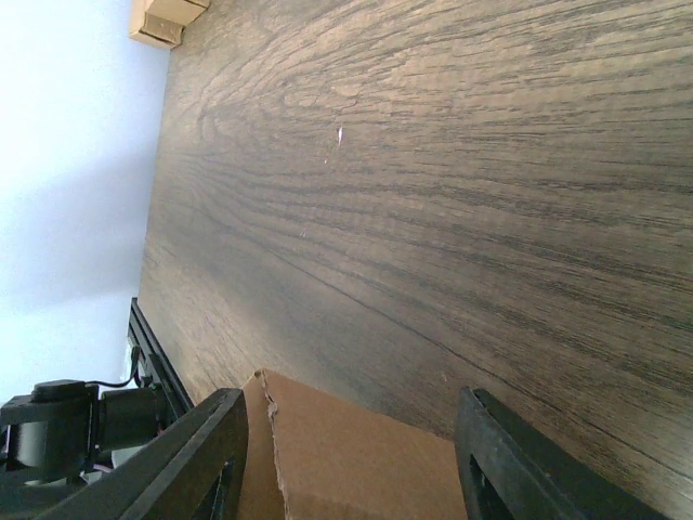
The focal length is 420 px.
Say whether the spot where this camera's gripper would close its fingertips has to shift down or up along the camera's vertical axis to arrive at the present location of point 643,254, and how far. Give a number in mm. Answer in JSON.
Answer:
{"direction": "up", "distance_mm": 36}

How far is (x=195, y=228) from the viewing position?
45.2 cm

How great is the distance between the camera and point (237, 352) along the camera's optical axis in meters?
0.338

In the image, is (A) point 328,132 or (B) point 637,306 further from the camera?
(A) point 328,132

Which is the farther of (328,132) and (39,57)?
(39,57)

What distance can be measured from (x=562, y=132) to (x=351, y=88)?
0.131 metres

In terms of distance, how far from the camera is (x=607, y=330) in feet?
0.397

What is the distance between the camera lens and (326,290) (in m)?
0.241

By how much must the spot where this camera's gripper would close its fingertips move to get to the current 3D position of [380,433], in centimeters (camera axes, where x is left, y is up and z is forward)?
(-0.9, -1.6, 2.6)

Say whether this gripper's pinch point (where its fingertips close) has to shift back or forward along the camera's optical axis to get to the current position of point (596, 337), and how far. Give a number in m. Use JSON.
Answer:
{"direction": "forward", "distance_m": 0.028}

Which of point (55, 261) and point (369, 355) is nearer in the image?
point (369, 355)

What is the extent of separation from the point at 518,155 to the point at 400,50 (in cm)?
9.2

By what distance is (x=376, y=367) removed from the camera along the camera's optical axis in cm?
20.1

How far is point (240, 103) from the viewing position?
0.371m

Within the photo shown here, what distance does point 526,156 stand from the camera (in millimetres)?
146

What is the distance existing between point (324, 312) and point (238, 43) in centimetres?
28.6

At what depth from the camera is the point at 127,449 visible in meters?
0.447

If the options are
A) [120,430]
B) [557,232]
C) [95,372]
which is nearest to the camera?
[557,232]

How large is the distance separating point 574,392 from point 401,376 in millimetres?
76

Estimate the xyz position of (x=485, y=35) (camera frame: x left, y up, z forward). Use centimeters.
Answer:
(-5.5, 8.8, 16.4)

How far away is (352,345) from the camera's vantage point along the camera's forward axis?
0.218 meters

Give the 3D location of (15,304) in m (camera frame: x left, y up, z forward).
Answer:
(0.500, -0.068, 0.635)

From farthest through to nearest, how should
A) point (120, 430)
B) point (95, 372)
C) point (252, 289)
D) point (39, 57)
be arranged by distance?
point (95, 372) > point (39, 57) > point (120, 430) > point (252, 289)

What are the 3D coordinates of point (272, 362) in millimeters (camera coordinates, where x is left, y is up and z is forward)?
(49, -70, 288)

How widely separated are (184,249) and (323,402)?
0.406 m

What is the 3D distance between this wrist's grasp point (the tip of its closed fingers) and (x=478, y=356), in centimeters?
7.8
